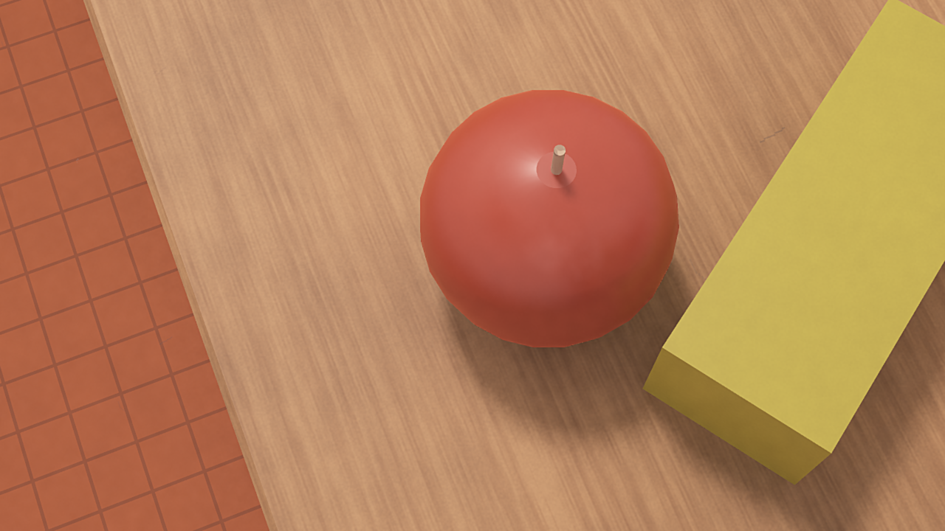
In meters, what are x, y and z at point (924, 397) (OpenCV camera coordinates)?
(0.113, 0.033, 0.347)

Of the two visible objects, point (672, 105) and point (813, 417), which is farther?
point (672, 105)

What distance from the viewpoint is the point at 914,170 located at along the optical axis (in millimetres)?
330

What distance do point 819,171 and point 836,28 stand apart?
0.072 metres

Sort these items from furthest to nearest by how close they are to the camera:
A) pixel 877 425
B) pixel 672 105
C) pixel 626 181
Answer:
pixel 672 105
pixel 877 425
pixel 626 181

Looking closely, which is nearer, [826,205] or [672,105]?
[826,205]

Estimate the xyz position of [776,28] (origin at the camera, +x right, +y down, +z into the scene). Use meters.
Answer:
(0.084, -0.066, 0.383)

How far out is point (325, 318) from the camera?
35.2cm

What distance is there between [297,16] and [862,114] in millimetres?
154

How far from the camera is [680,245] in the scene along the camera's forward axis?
1.183 feet

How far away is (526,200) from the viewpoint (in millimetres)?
304

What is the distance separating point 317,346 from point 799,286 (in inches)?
4.69

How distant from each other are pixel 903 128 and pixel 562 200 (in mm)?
91

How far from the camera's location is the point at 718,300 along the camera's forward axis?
31.8cm

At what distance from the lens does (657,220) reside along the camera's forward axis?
312 mm

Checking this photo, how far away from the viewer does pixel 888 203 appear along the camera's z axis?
0.327 meters

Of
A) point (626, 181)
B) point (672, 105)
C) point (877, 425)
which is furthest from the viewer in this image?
point (672, 105)

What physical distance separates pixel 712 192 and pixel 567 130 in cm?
7.1

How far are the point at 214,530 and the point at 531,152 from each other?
87.8cm

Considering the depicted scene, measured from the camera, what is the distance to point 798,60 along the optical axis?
38.0cm

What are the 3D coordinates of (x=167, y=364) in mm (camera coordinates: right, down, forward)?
(-258, 84, 1170)

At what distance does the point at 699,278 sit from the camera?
357 millimetres

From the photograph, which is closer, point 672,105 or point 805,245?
point 805,245
